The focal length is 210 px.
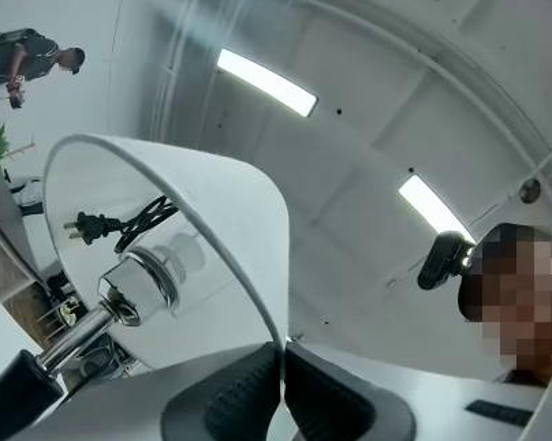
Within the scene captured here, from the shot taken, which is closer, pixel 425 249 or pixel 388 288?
pixel 425 249

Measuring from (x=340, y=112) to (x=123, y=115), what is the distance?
3.087 metres

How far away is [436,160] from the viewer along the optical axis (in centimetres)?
194.2

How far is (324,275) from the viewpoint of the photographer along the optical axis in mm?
3476

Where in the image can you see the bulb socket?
[145, 279]

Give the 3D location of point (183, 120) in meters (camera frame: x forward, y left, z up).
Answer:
(3.241, 1.568, 1.730)

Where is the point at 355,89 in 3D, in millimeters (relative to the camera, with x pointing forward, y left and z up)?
(2139, -918, 1547)

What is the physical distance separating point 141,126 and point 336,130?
3031mm

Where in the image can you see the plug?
(84, 225)

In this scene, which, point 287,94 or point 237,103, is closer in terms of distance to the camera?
point 287,94

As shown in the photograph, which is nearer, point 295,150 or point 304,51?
point 304,51

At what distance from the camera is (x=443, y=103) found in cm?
165.6

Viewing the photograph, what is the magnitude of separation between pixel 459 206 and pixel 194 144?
4066 mm

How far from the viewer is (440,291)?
2.400 metres

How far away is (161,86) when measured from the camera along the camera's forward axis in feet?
8.008

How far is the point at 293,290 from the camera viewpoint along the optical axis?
4043mm

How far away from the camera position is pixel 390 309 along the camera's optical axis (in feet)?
9.748

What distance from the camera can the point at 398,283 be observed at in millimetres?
2759

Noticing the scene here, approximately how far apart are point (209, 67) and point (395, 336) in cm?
533.0
